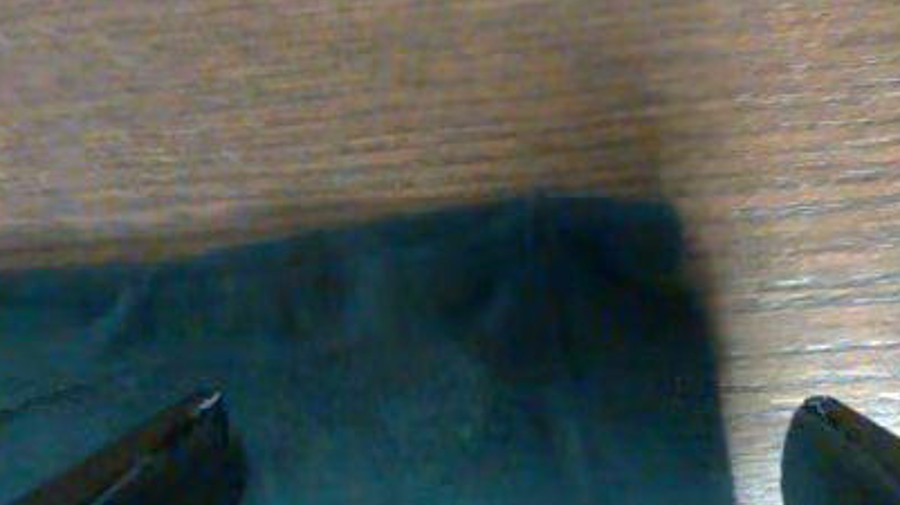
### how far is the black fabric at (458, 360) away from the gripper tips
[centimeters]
~2.8 centimeters

